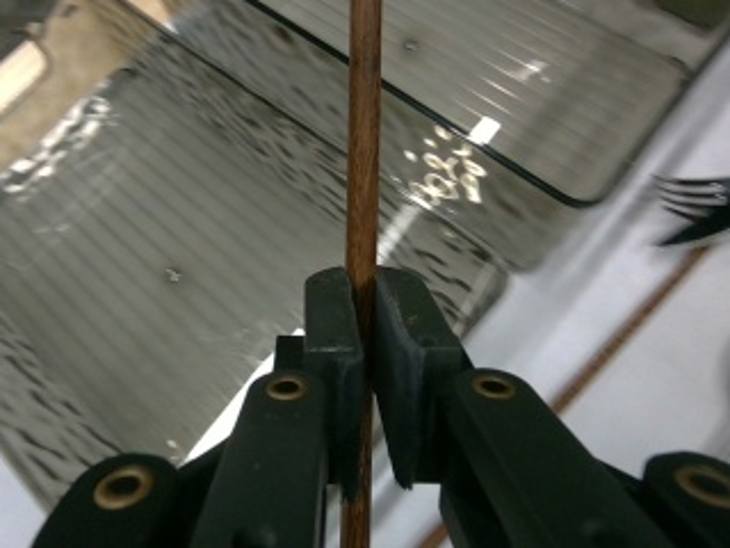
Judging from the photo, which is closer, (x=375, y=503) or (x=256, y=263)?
(x=375, y=503)

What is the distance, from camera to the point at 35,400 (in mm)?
193

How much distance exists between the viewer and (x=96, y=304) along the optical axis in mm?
242

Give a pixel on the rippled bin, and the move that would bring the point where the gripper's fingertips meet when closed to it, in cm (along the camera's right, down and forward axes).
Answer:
(133,263), offset (-12.0, -1.3, 13.5)

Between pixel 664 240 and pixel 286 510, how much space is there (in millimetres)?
250

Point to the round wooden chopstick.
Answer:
(361, 160)

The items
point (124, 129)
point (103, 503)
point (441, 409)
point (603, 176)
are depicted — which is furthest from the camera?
point (124, 129)

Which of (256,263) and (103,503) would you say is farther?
(256,263)

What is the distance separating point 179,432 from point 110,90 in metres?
0.208

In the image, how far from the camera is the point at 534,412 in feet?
0.216

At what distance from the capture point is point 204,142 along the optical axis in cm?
27.1

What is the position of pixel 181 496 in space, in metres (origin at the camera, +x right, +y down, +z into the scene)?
(-0.021, 0.026, 0.055)

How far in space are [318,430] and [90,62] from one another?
0.302 m

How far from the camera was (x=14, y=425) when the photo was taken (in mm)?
166

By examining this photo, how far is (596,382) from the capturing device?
22.6cm

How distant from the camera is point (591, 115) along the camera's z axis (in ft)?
0.880

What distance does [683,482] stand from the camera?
0.190 feet

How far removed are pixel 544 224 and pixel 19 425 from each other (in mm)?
207

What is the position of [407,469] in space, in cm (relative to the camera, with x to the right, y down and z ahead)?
(0.6, 3.0, 7.6)
